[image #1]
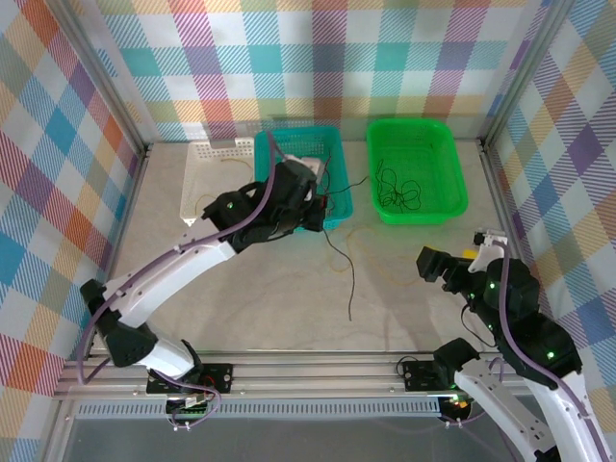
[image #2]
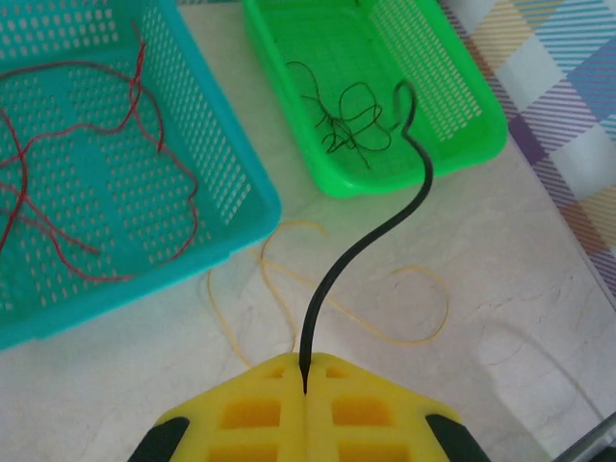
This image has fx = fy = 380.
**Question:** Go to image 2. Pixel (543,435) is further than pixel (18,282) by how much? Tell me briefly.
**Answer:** The extra depth of pixel (543,435) over pixel (18,282) is 88 millimeters.

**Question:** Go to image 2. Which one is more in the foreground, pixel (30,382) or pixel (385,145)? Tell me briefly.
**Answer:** Looking at pixel (30,382) and pixel (385,145), what sits nearer the lens is pixel (30,382).

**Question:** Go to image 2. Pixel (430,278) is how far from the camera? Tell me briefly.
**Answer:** From the lens, pixel (430,278) is about 462 millimeters away.

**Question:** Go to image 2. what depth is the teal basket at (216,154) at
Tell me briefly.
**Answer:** The teal basket at (216,154) has a depth from the camera of 370 millimeters.

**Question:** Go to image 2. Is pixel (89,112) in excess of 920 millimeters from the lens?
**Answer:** nope

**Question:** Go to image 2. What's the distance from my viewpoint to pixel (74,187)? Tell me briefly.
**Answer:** Pixel (74,187) is at a depth of 384 millimeters.

